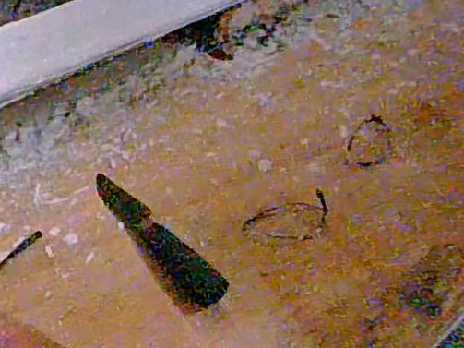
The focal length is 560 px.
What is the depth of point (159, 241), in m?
0.546
